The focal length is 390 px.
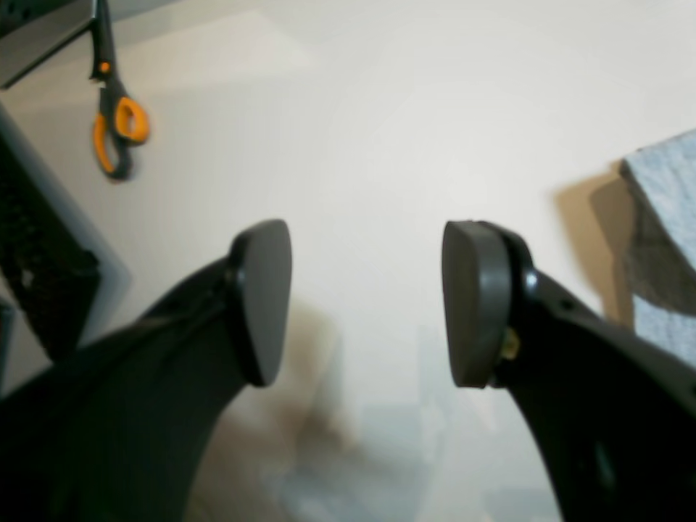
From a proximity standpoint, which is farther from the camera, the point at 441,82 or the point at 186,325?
the point at 441,82

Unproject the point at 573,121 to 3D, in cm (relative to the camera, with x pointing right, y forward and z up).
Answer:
(12.4, 20.9, 7.7)

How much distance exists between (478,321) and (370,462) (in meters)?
0.22

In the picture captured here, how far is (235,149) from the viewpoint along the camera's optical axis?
0.34 meters

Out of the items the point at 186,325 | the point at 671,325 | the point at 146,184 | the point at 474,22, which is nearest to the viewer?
the point at 186,325

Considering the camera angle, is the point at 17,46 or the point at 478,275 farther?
the point at 17,46

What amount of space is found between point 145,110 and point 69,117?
4.58 inches

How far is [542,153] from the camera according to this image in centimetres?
21.6

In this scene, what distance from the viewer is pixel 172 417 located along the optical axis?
0.07m

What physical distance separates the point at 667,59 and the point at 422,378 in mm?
219

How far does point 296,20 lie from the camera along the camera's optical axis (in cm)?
31.2

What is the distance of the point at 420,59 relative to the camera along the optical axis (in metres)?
0.26

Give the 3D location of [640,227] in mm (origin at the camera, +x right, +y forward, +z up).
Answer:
(138, 176, 16)

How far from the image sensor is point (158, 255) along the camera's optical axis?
38.0cm

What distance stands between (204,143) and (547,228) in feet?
0.95

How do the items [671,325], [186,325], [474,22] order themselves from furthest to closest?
[474,22] → [671,325] → [186,325]

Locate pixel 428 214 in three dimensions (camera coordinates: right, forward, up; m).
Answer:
(0.052, 0.250, 0.030)

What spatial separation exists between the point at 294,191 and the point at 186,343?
0.25m

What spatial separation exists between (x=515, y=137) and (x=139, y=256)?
346mm

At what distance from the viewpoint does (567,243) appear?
20.6cm

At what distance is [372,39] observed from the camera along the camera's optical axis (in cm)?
27.7

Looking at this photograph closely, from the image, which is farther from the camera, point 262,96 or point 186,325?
point 262,96

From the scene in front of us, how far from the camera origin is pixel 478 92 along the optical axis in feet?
0.78
